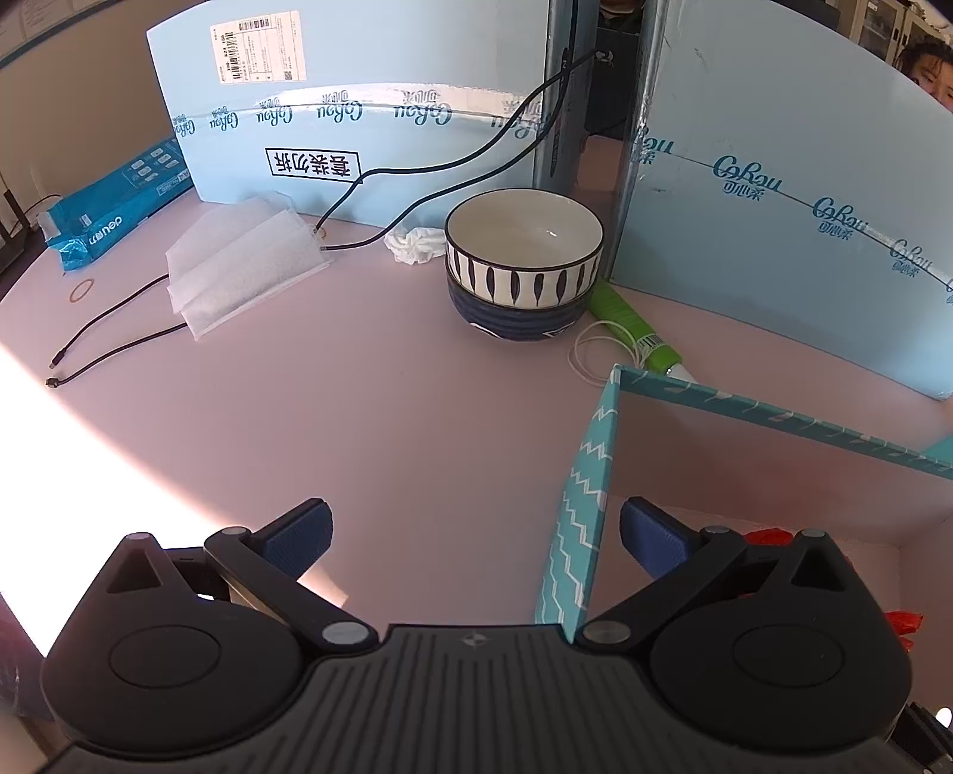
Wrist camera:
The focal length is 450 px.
- How far away does the bowl sit from the point where this was shot, in metres?
- 0.309 m
- Planning a pinch grasp on the bowl: how wide is it, in metres?
- 0.096 m
- how far is it the green tube at (x=607, y=305) to the bowl at (x=524, y=251)
Give it in metres.
- 0.075 m
